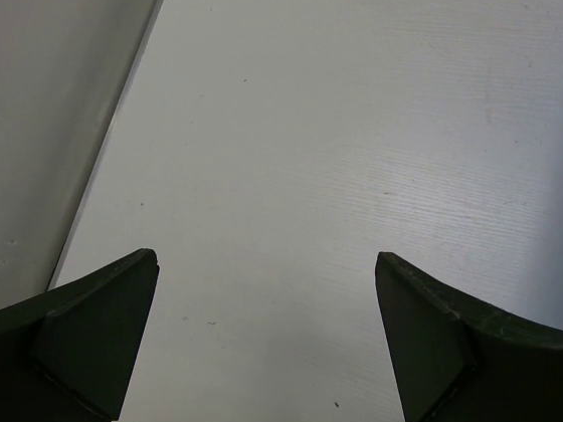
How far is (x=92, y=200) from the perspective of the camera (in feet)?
1.398

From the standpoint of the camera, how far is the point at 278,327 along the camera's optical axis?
34.5 centimetres

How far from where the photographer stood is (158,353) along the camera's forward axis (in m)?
0.366

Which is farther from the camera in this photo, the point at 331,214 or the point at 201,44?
the point at 201,44

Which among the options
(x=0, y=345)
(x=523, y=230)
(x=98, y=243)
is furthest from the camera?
(x=98, y=243)

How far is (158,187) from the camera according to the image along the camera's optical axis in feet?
1.339

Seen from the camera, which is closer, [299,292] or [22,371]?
[22,371]

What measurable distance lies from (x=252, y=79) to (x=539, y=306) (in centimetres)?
32.9

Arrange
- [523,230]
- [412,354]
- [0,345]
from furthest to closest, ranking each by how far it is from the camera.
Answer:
[523,230], [412,354], [0,345]

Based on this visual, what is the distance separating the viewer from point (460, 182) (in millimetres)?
337

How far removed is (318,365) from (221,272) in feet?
0.392

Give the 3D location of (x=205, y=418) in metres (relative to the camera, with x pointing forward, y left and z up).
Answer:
(0.341, 0.067, -0.182)

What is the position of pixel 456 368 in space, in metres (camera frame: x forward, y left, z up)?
(0.080, -0.036, -0.032)

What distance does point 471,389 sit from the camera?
0.245ft

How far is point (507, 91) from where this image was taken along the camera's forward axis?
0.346m

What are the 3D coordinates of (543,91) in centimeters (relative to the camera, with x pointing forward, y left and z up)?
(33.9, -22.5, 10.2)

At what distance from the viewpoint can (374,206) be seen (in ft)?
1.147

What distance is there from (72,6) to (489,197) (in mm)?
454

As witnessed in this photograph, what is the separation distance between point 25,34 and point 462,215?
1.436 feet

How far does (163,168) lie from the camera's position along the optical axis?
0.412 metres

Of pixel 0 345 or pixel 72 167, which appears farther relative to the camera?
pixel 72 167

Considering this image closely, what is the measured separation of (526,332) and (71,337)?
0.317 feet

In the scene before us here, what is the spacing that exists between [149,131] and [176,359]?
0.239 meters
